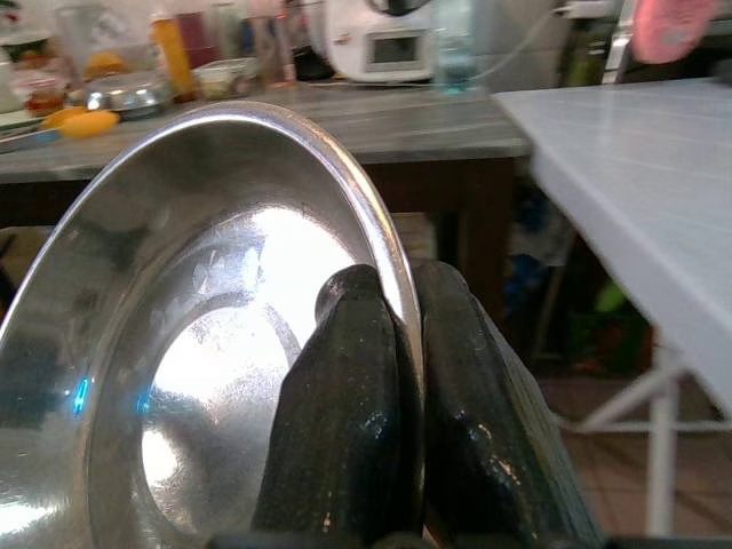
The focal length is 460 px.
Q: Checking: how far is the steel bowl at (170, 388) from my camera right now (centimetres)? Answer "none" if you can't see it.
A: 15.8
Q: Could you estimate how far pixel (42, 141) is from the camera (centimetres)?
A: 77.2
